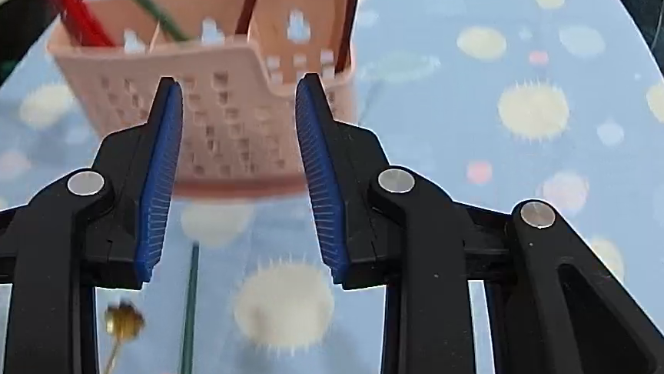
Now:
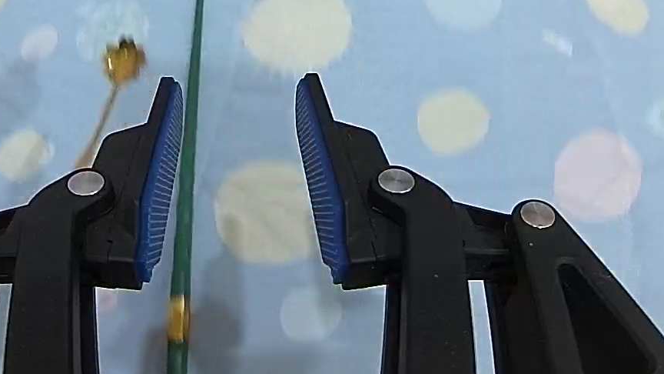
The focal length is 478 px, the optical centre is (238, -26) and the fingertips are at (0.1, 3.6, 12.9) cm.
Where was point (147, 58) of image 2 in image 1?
[145, 321]
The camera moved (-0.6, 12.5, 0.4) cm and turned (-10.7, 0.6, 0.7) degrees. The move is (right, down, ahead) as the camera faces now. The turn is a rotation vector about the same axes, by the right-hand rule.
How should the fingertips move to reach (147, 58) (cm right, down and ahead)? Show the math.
Same point in image 1: (145, 321)
Lens distortion: too large to triangulate
Estimated depth ~ 27.8 cm
Right of the camera ~ -5.5 cm
Down from the camera ~ 5.0 cm
From the fingertips = (right, down, depth) - fingertips = (-5.5, 5.0, 27.8) - (0.1, 3.6, 12.9) = (-5.6, 1.4, 14.9) cm
Between the fingers? no
